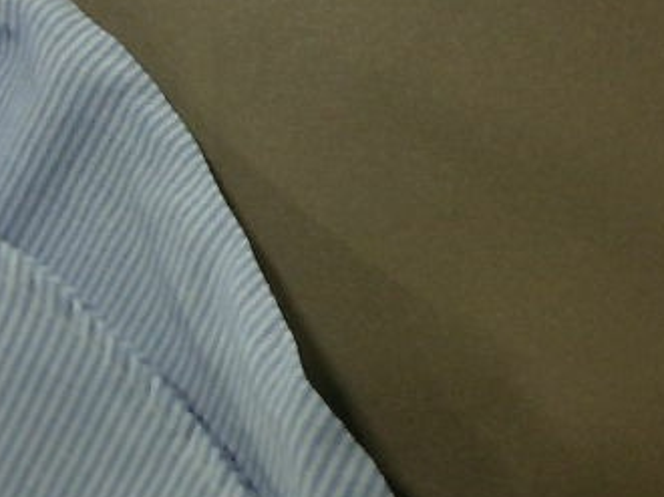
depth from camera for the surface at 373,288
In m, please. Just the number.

0.173

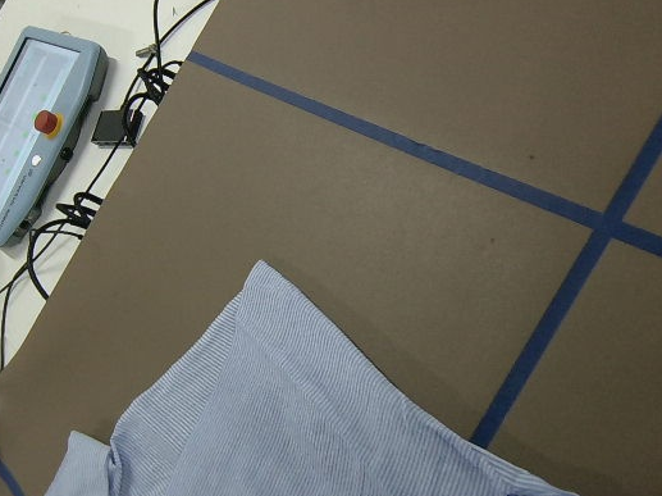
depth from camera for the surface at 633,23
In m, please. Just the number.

0.351

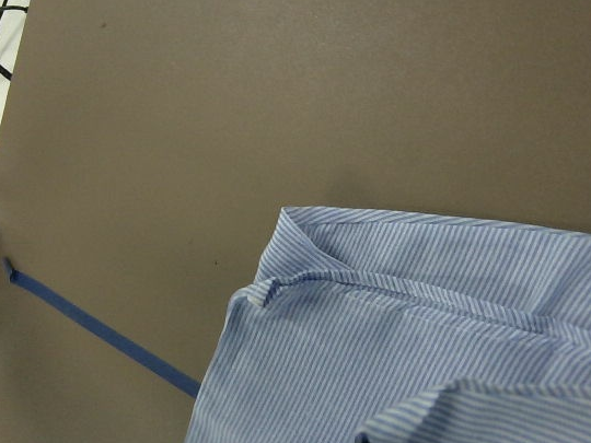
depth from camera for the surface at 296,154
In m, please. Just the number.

0.267

